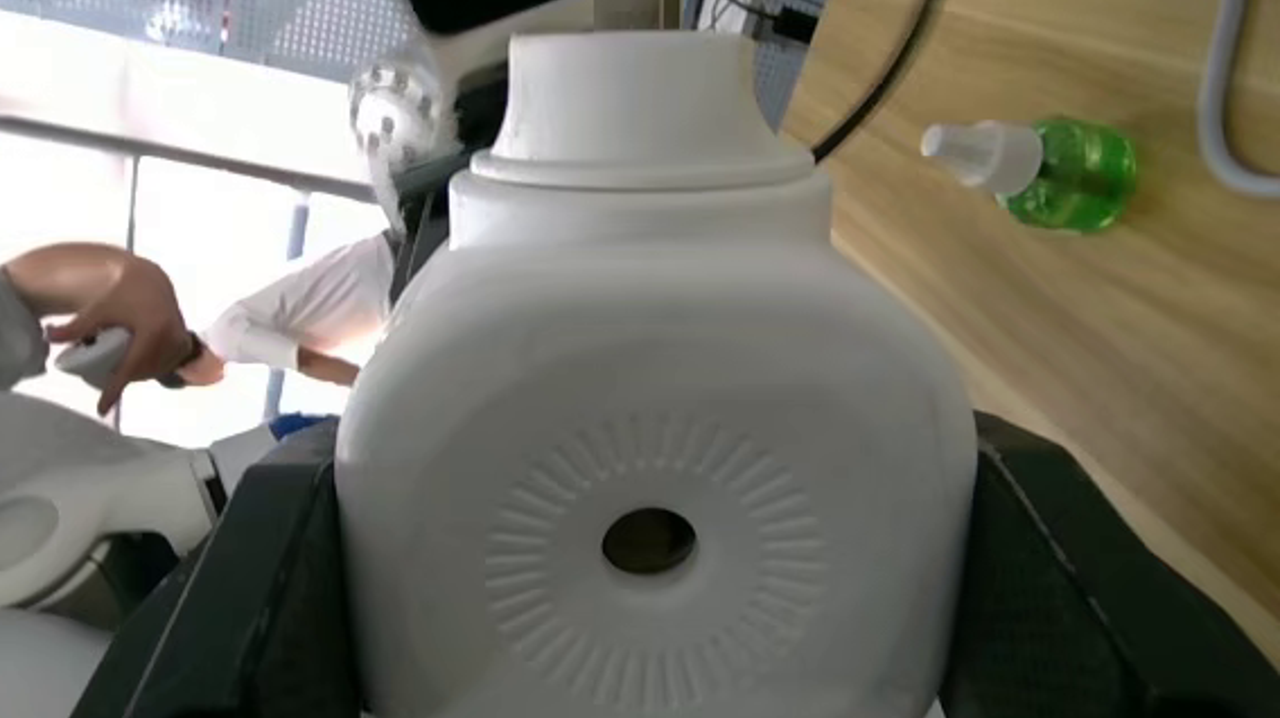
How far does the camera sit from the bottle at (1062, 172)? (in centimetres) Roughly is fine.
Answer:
36
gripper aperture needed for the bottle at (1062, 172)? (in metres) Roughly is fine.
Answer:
0.04
